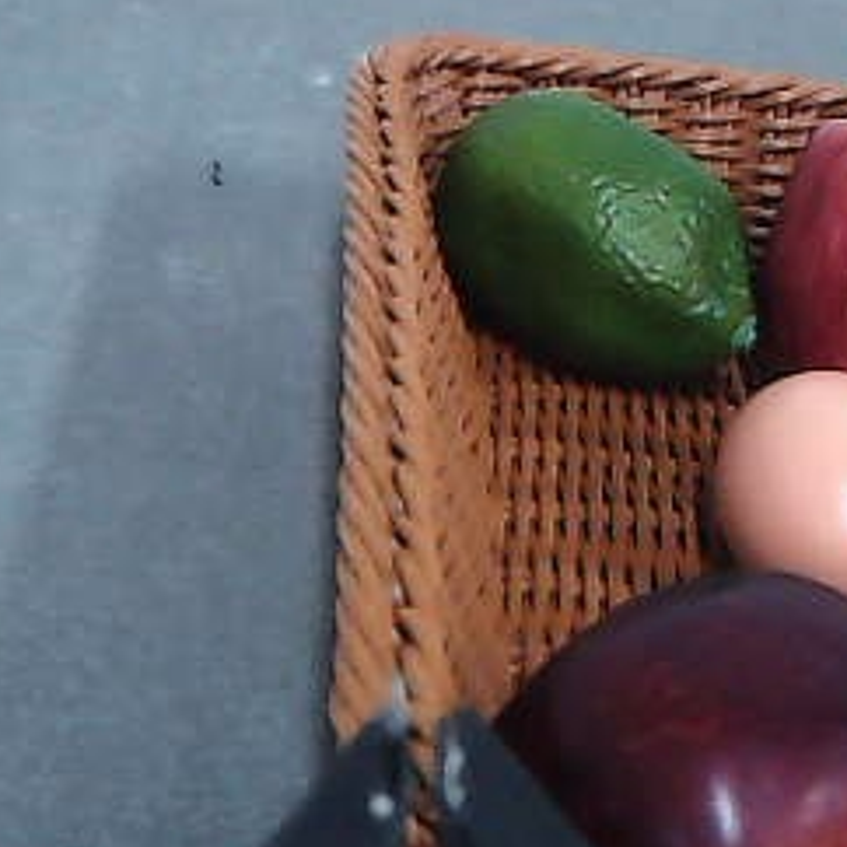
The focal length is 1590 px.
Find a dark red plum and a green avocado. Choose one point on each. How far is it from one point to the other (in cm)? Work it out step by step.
Dark red plum: at (768, 775), depth ≈ 20.0 cm
Green avocado: at (600, 229), depth ≈ 35.0 cm
Difference in the image plane ≈ 8.3 cm
Depth difference = 35.0 − 20.0 = 15.0 cm
Total distance = √(difference in the image plane² + depth difference²) = √(8.3² + 15.0²) = 17.1 cm
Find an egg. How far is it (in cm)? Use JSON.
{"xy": [831, 481], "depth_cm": 29.3}
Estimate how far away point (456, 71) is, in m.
0.403
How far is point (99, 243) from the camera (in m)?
0.417
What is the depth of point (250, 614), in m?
0.308
